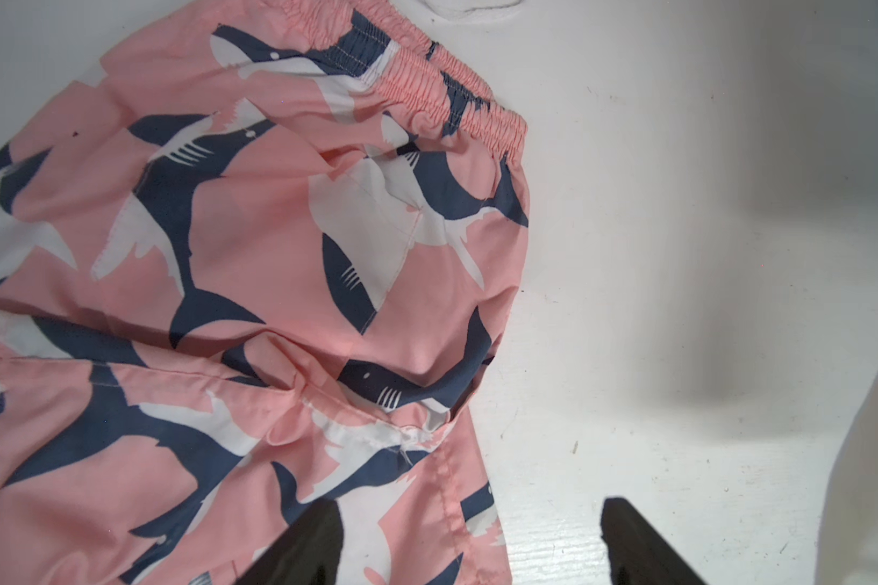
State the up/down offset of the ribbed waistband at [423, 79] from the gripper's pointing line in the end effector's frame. up 10.4cm
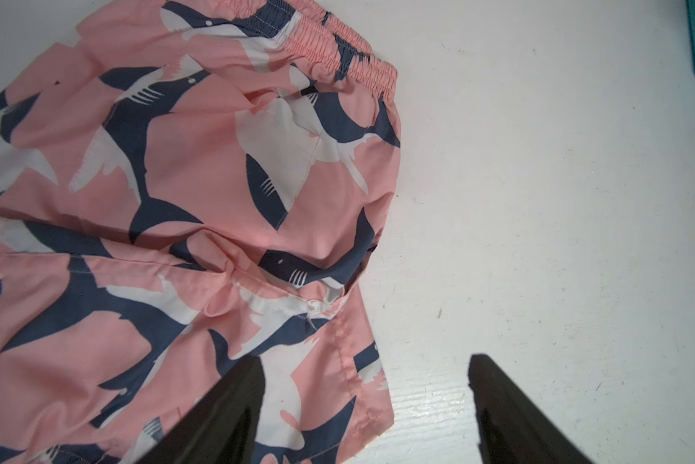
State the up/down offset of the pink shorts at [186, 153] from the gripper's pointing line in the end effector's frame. up 3.8cm
